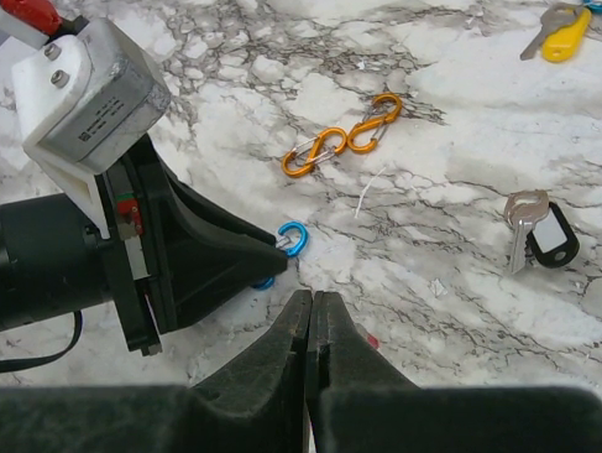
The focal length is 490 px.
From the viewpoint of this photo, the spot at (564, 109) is 29.3cm away.
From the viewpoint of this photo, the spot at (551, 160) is 28.0cm away.
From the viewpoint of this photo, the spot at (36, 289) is 21.3cm away.
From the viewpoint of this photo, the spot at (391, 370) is 8.5cm away.
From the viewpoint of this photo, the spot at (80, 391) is 3.5cm away.
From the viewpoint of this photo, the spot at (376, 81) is 36.1cm away.
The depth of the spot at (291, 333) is 10.6cm.
